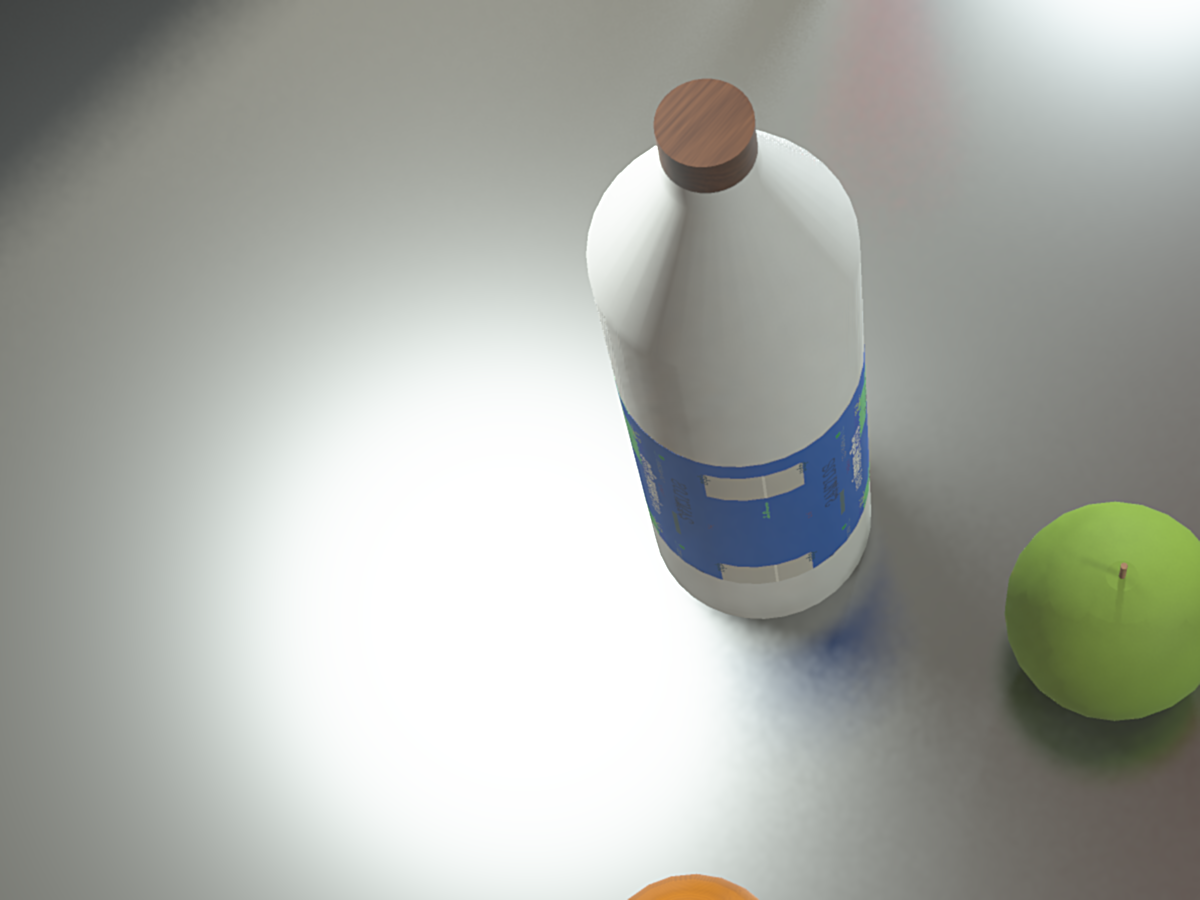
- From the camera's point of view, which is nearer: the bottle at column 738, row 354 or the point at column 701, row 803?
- Pretty sure it's the bottle at column 738, row 354.
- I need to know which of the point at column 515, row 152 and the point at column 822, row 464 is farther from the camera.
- The point at column 515, row 152 lies farther out.
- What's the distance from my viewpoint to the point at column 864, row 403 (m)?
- 0.921 m from the camera.
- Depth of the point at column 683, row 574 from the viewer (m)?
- About 1.013 m from the camera.
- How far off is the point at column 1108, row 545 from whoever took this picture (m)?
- 0.942 m.
